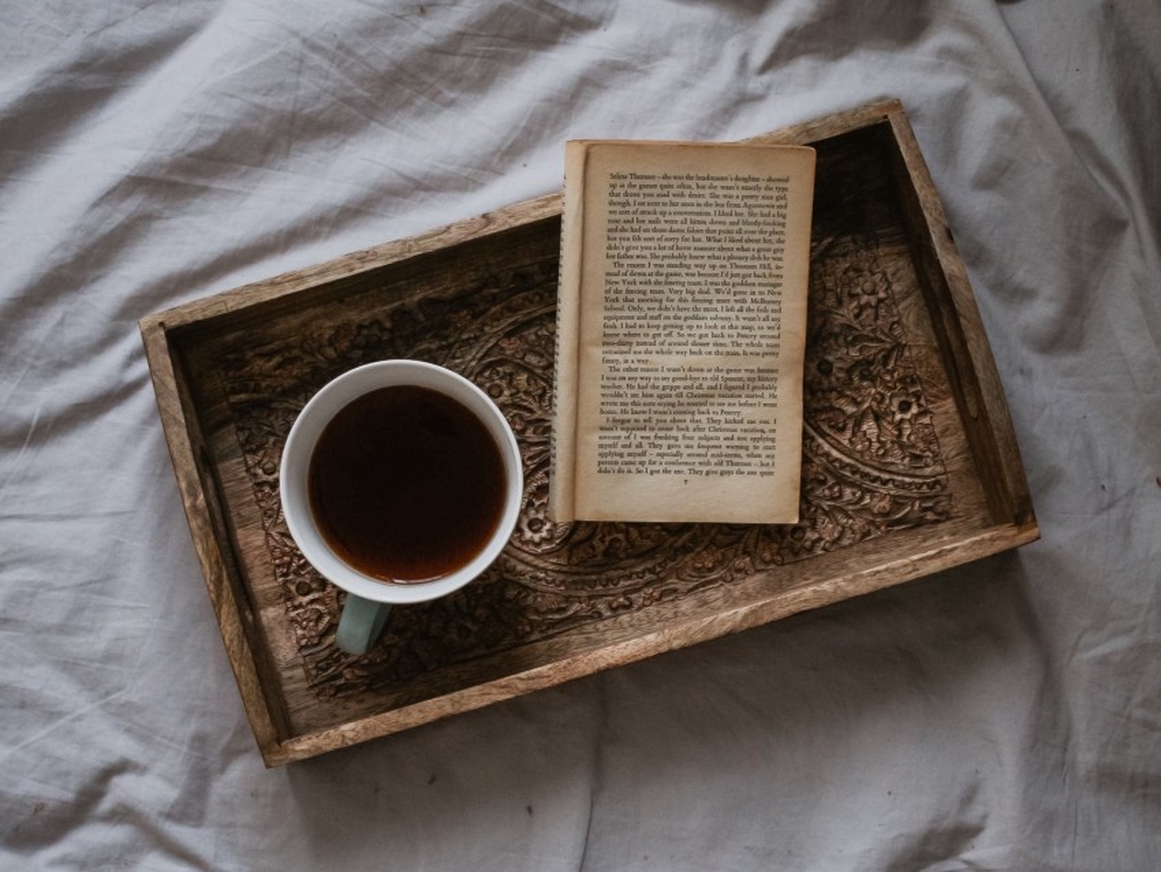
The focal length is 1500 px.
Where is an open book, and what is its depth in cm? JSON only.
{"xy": [680, 332], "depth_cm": 71.8}
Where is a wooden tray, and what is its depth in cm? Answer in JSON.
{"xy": [585, 580], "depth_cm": 71.9}
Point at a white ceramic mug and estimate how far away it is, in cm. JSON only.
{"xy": [314, 543], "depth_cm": 67.9}
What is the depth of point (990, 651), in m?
0.757
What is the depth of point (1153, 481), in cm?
76.4
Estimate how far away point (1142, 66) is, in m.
0.774
